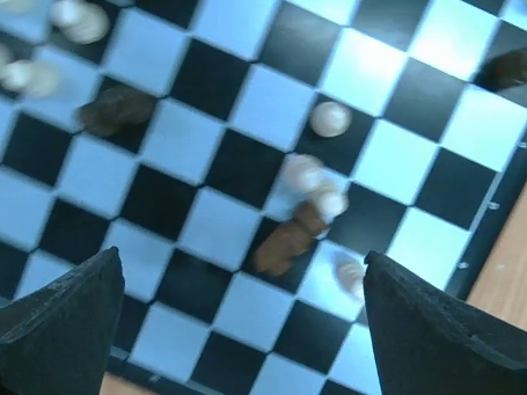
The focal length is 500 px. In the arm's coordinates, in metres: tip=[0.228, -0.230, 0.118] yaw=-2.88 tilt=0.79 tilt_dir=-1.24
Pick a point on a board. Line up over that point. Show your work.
Board: at (356, 27)
Spot straight below the gripper: (257, 220)
Offset right in the picture: about 0.044 m
Offset up in the picture: about 0.091 m
Picture right, in the arm's axes = (cos(yaw), sin(yaw)) = (cos(-2.88), sin(-2.88)) = (-0.966, -0.259)
Picture up, in the arm's axes = (-sin(yaw), cos(yaw)) = (0.259, -0.966)
Move = offset right * picture right + offset up * picture up = 0.044 * (-0.966, -0.259) + 0.091 * (0.259, -0.966) = (-0.019, -0.099) m
Target = tip + move = (0.228, -0.230) + (-0.019, -0.099) = (0.209, -0.329) m
Distance to move = sqrt((-0.019)^2 + (-0.099)^2) = 0.101 m
Lined up before the move (within 0.02 m)? 0.101 >= 0.02, so no
